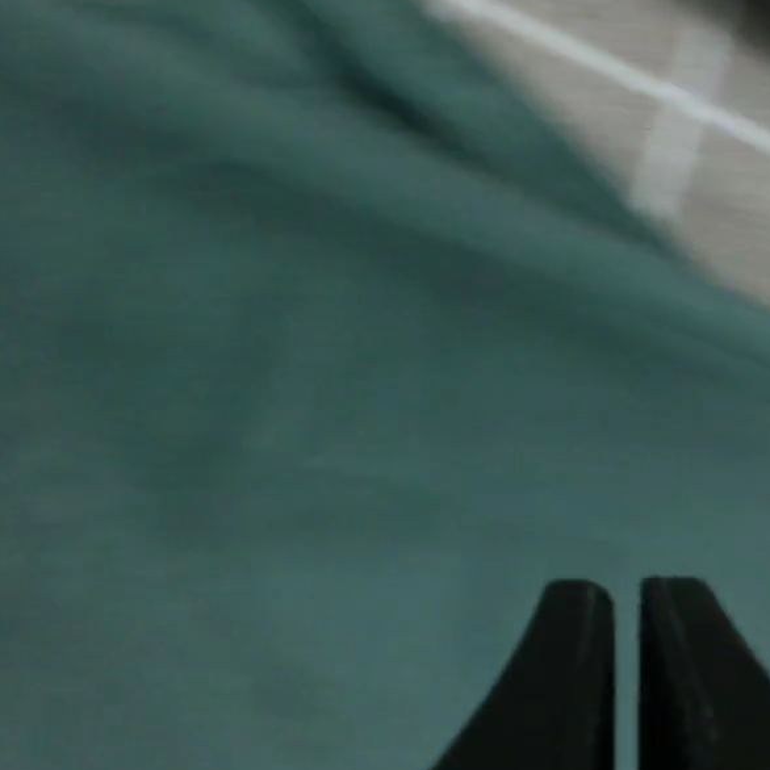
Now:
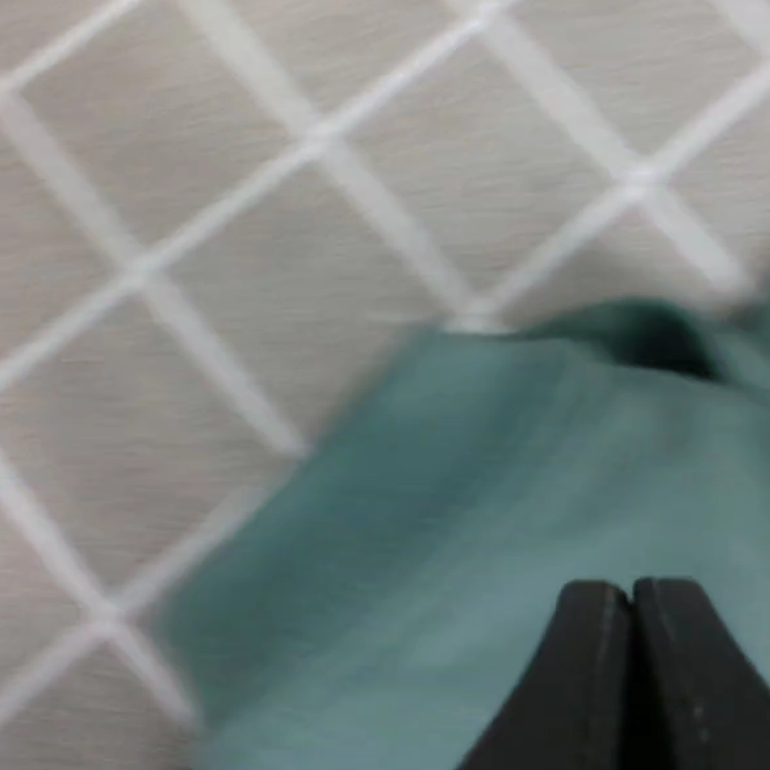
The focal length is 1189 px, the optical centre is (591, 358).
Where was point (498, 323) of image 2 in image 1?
out of view
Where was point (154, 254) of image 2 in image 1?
out of view
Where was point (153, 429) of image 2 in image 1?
out of view
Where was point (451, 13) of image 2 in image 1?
out of view
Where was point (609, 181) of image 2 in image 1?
out of view
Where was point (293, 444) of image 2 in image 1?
out of view
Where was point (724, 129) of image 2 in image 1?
out of view
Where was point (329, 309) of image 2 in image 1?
out of view
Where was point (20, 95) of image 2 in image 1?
out of view
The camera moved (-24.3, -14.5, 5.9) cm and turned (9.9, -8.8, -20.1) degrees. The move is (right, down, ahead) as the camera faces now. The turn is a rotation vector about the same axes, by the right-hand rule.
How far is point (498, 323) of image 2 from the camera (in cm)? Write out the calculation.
Match in image 1: out of view, so can't triangulate
Depth: about 22.0 cm
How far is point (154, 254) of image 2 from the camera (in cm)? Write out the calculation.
Match in image 1: out of view, so can't triangulate
Depth: about 22.1 cm
